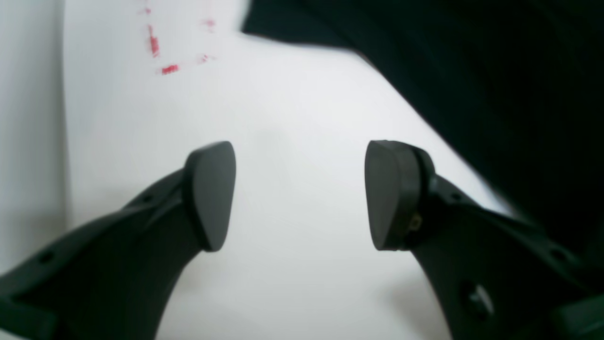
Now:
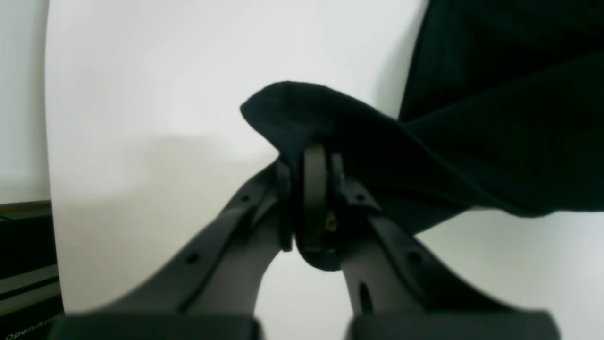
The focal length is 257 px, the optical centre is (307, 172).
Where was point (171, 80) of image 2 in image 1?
hidden
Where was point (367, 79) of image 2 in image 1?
[303, 209]
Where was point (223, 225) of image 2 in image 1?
on the gripper
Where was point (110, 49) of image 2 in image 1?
[131, 189]
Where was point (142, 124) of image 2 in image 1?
hidden
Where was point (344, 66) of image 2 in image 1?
[287, 201]
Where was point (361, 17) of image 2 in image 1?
[296, 167]
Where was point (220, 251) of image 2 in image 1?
on the gripper
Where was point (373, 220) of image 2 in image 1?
on the gripper
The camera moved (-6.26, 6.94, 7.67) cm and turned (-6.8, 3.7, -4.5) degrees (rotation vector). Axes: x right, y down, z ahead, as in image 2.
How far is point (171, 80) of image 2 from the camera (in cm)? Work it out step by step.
Same point in image 1: hidden, so can't triangulate
Depth ≈ 20.2 cm
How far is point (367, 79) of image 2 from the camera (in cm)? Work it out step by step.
Same point in image 1: (303, 209)
Lens distortion: small
With the camera's turn undone = (303, 209) rotated by (6.8, -3.7, 4.5) degrees = (285, 177)
Disparity in y = 177 − 79 = 98 px
Pixels from centre = 177 − 172 = 5 px
Depth = (focal length × move down − pixels from centre × move ahead) ÷ disparity = (257 × 6.94 − 5 × 7.67) ÷ 98 = (1783.58 − 38.35) ÷ 98 = 1745.23 ÷ 98 = 17.8 cm
